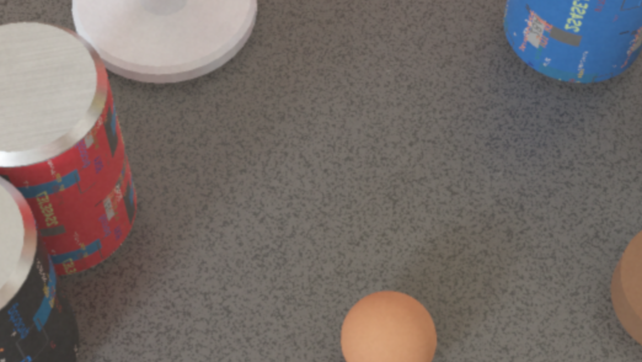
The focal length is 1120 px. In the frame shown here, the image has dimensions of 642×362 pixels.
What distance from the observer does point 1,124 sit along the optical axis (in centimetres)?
45.2

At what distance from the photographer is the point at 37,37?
475 mm

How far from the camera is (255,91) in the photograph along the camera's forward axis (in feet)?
1.958

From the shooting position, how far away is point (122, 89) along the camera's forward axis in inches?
23.46

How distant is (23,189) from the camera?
0.463m

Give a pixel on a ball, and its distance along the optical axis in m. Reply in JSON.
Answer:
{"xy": [389, 339], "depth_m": 0.483}

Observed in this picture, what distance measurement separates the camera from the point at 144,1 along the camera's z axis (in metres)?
0.599

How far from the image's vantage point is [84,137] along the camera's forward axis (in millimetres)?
456
